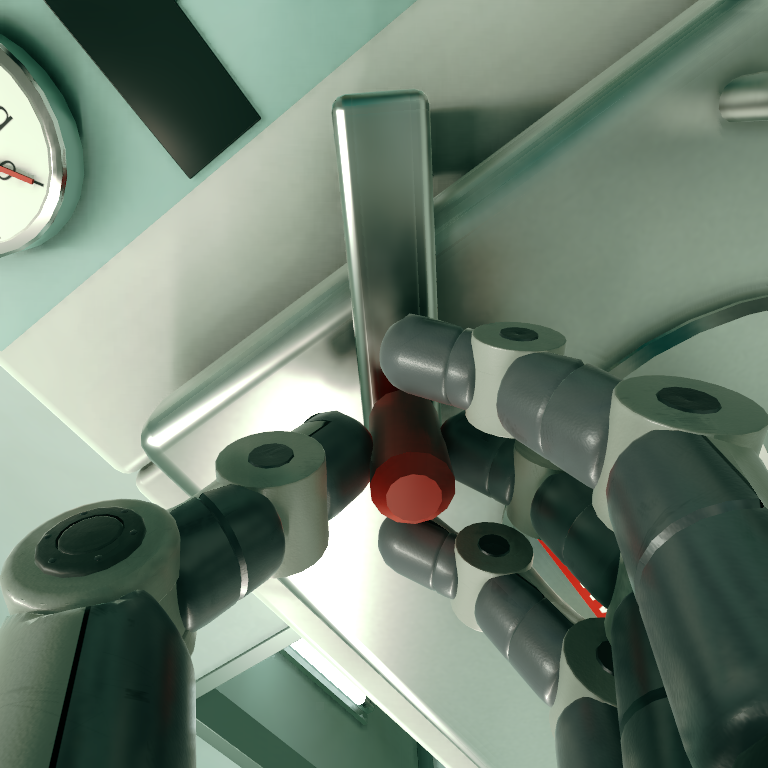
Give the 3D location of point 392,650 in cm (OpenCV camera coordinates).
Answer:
(0.4, 11.7, 23.8)

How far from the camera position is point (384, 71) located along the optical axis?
186mm

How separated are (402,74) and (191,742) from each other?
0.638 ft

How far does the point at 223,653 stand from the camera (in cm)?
114.2

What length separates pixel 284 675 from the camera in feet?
6.645

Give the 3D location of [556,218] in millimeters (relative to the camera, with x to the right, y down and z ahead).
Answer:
(53, -51, 166)

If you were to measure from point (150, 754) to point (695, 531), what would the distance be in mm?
72

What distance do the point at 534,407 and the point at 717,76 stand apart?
0.394ft

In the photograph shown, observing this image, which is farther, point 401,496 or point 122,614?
point 401,496

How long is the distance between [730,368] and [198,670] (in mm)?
1268

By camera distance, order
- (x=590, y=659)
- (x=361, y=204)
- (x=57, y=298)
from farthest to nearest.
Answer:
1. (x=57, y=298)
2. (x=361, y=204)
3. (x=590, y=659)

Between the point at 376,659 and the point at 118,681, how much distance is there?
0.190 m

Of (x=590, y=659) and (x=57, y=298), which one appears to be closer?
(x=590, y=659)

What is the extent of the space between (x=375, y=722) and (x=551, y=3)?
2.688 metres

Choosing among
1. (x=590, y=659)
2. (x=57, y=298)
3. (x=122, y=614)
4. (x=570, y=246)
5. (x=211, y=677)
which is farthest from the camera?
(x=211, y=677)

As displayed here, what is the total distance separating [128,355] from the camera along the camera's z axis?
0.224 m

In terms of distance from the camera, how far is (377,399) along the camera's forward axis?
17.2 cm

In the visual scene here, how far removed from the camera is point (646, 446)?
0.267ft

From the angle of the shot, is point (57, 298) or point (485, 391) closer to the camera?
point (485, 391)

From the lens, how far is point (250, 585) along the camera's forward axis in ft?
0.373

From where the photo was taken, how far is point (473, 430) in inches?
5.84

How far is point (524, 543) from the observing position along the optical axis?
14.9 cm

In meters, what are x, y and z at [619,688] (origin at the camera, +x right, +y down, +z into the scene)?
(0.038, 0.049, 0.087)
